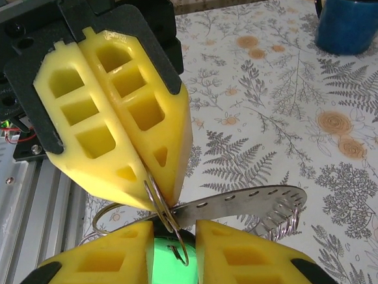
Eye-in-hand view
Operator: Straight-line distance, gripper fingertips to the keys at (171, 269)? Report lengths in mm. Reply in plain English.
Robot: 22mm, roughly.
